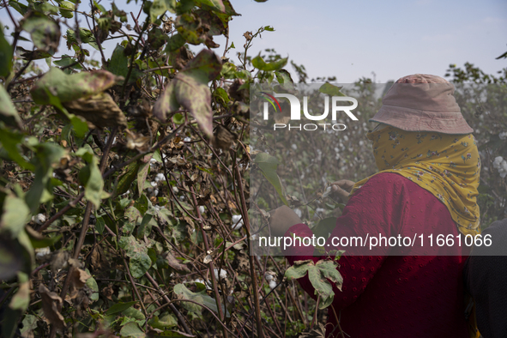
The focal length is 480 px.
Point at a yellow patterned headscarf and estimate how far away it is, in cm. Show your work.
Pixel: (434, 167)
Opposite edges: (372, 131), (477, 205)
Apparent size = √((477 - 372)² + (205 - 131)²) = 128 px
Actual size ≈ 33.3 cm
Depth = focal length · actual size / apparent size = 480 · 33.3 / 128 = 124.9 cm
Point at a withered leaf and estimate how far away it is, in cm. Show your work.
Pixel: (98, 111)
Opposite edges: (64, 102), (126, 118)
Apparent size = √((126 - 64)² + (118 - 102)²) = 64 px
Actual size ≈ 9.3 cm
Depth = focal length · actual size / apparent size = 480 · 9.3 / 64 = 69.8 cm
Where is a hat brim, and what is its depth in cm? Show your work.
Pixel: (422, 120)
Opposite edges: (375, 114), (473, 129)
Apparent size = √((473 - 375)² + (129 - 114)²) = 99 px
Actual size ≈ 25.8 cm
Depth = focal length · actual size / apparent size = 480 · 25.8 / 99 = 125.1 cm
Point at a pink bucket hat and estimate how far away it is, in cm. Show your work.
Pixel: (422, 106)
Opposite edges: (382, 99), (461, 112)
Apparent size = √((461 - 382)² + (112 - 99)²) = 80 px
Actual size ≈ 20.9 cm
Depth = focal length · actual size / apparent size = 480 · 20.9 / 80 = 125.4 cm
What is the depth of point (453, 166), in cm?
123.8
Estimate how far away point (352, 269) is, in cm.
116.5
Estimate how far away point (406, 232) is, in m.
1.184
